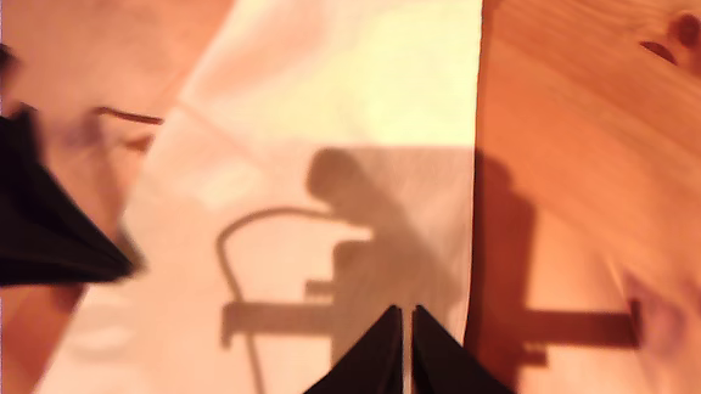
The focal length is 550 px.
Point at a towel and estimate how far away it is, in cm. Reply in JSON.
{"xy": [301, 203], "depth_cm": 28.6}
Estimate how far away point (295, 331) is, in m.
0.272
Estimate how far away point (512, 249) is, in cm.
26.2
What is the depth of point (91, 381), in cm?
28.5
